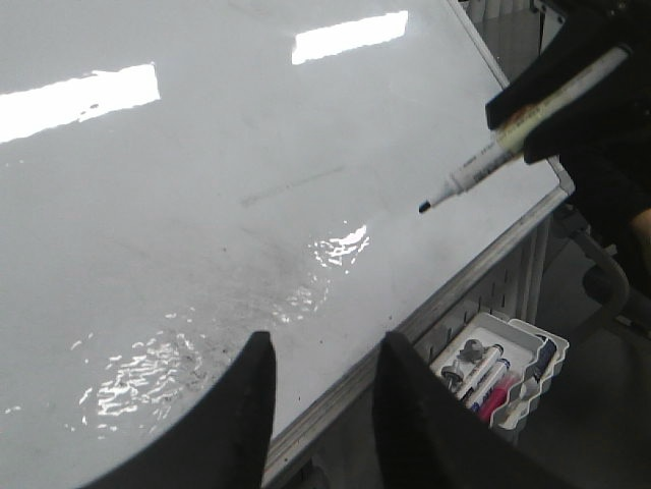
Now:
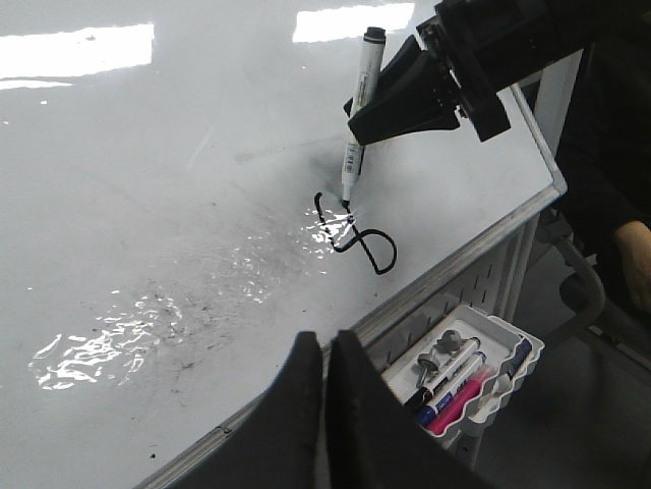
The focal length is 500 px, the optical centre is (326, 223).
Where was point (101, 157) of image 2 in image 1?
[115, 217]
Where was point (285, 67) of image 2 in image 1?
[282, 106]
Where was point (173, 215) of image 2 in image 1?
[187, 264]
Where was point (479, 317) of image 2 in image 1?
[499, 323]
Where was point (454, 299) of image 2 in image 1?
[473, 306]
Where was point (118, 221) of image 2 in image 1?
[136, 276]
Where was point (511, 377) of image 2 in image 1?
[538, 380]
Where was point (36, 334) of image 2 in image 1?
[68, 394]
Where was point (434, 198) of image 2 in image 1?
[440, 214]
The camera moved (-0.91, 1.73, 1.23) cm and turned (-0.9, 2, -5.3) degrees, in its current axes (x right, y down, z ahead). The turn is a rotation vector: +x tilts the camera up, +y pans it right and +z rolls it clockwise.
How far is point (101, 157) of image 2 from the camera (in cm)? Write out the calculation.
In image 1: (115, 217)
Lens distortion: small
Without the rotation = (115, 217) rotated by (0.9, -2, 5.3) degrees = (96, 188)
Parallax in y = 188 − 157 = 31 px
Pixels from centre = 188 − 223 = -35 px
Depth = (focal length × move down − pixels from centre × move ahead) / parallax = (500 × 1.73 − (-35) × 1.23) / 31 = (865 − (-43.05)) / 31 = 908.05 / 31 = 29.3 cm
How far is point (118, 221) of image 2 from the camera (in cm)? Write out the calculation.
In image 1: (136, 276)
Lens distortion: small
Without the rotation = (136, 276) rotated by (0.9, -2, 5.3) degrees = (112, 250)
Parallax in y = 250 − 221 = 29 px
Pixels from centre = 250 − 223 = 27 px
Depth = (focal length × move down − pixels from centre × move ahead) / parallax = (500 × 1.73 − 27 × 1.23) / 29 = (865 − 33.21) / 29 = 831.79 / 29 = 28.7 cm
